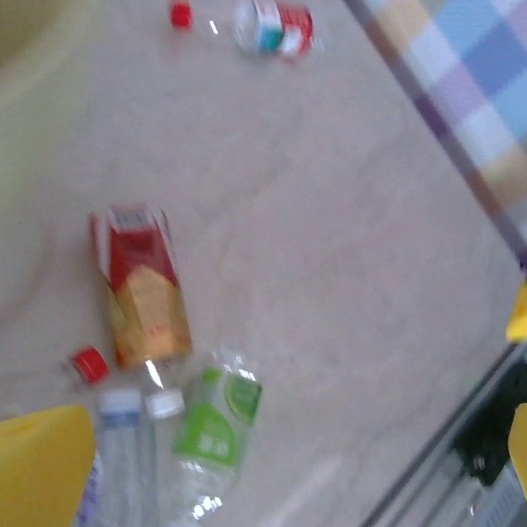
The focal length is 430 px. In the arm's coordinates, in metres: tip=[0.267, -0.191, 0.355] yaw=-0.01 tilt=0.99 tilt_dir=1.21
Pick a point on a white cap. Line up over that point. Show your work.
White cap: pixel (166, 403)
Where the gripper would land: (121, 462)
Offset right in the picture ≈ 0.028 m
Offset up in the picture ≈ 0.044 m
Picture right, in the arm's axes = (cos(yaw), sin(yaw)) = (cos(-0.01), sin(-0.01)) = (1.000, -0.010)
Picture up, in the arm's axes = (-sin(yaw), cos(yaw)) = (0.010, 1.000)
Move = offset right × picture right + offset up × picture up = 0.028 × (1.000, -0.010) + 0.044 × (0.010, 1.000) = (0.028, 0.044) m
New position = tip + move = (0.267, -0.191) + (0.028, 0.044) = (0.295, -0.147) m
Length of the move = √(0.028² + 0.044²) = 0.052 m
Lined up before moving (within 0.02 m)? 0.052 ≥ 0.02, so no
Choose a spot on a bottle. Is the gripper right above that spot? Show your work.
Bottle: pixel (4, 395)
Where the gripper would land: (121, 462)
Offset right in the picture ≈ -0.091 m
Offset up in the picture ≈ 0.047 m
Picture right, in the arm's axes = (cos(yaw), sin(yaw)) = (cos(-0.01), sin(-0.01)) = (1.000, -0.010)
Picture up, in the arm's axes = (-sin(yaw), cos(yaw)) = (0.010, 1.000)
Move = offset right × picture right + offset up × picture up = -0.091 × (1.000, -0.010) + 0.047 × (0.010, 1.000) = (-0.091, 0.048) m
New position = tip + move = (0.267, -0.191) + (-0.091, 0.048) = (0.176, -0.143) m
Length of the move = √((-0.091)² + 0.048²) = 0.103 m
Lined up (within 0.02 m)? 0.103 ≥ 0.02, so no
